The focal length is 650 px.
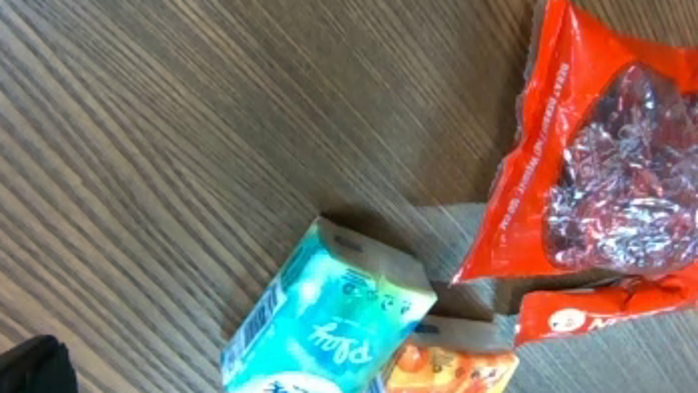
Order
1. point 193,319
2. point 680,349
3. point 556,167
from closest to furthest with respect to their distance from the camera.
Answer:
point 556,167
point 193,319
point 680,349

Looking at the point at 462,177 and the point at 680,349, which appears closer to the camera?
the point at 462,177

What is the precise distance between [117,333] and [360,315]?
97 mm

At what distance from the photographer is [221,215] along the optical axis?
24.4 centimetres

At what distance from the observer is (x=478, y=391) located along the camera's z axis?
10.87 inches

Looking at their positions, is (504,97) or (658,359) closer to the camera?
(504,97)

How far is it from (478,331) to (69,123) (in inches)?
7.16

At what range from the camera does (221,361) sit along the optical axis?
266mm

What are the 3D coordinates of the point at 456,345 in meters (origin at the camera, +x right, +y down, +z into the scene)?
(0.044, 0.060, 0.269)

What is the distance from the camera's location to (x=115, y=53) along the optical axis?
206 mm

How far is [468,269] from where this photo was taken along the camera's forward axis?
0.242 m

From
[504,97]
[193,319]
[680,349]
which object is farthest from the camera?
[680,349]

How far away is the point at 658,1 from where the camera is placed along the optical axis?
8.87 inches

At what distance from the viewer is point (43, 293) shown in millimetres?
249

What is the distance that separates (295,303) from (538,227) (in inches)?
3.53

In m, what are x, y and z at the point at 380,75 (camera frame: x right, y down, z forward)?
(0.011, -0.042, 0.224)

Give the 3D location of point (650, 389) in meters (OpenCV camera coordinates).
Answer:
(0.161, 0.103, 0.345)

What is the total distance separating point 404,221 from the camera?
25.9cm

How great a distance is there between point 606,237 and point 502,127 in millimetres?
55

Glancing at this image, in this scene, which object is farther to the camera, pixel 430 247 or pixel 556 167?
pixel 430 247

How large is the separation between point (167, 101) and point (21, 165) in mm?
52

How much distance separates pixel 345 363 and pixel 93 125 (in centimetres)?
12.5

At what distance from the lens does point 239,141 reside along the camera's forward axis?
22.9cm
